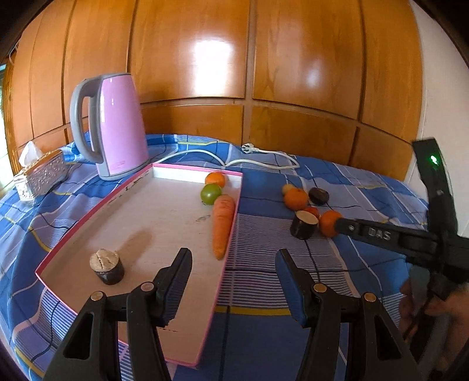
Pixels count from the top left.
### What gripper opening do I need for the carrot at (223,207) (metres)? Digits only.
0.021

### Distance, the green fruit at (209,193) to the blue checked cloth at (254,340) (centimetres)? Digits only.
19.9

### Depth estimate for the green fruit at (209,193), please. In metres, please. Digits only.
0.261

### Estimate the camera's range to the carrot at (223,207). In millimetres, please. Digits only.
226

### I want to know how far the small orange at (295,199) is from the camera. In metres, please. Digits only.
0.278

